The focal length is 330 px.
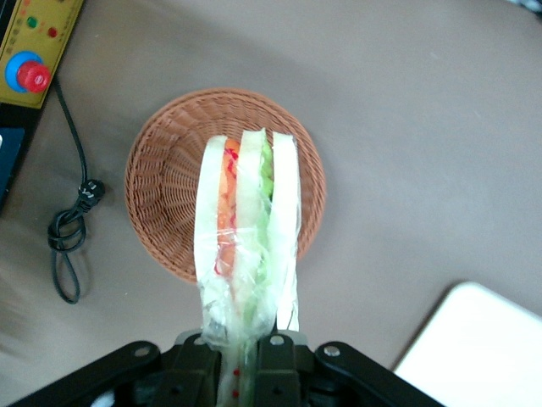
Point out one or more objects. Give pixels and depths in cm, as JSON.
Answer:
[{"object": "black mount", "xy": [284, 378], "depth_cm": 9.0}]

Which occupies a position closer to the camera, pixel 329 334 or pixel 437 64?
pixel 437 64

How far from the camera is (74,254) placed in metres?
0.566

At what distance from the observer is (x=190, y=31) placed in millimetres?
494

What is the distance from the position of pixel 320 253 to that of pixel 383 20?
14.21 inches

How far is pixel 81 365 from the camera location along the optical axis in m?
0.601

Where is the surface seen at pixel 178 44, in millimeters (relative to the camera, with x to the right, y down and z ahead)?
(-145, -249, 498)

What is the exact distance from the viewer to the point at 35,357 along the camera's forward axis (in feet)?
1.986

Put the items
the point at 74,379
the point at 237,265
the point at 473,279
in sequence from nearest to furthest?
1. the point at 74,379
2. the point at 237,265
3. the point at 473,279

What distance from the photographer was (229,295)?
131 millimetres

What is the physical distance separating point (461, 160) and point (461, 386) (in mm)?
378

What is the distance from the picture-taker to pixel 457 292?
52.5 cm

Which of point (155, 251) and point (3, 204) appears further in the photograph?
point (3, 204)

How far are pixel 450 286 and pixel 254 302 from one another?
503 millimetres

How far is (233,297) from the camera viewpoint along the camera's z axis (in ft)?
0.428

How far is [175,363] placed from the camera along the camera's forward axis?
10.3 centimetres

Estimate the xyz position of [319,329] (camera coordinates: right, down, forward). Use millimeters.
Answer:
(79, 206, 557)

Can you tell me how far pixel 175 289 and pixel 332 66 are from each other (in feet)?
1.444
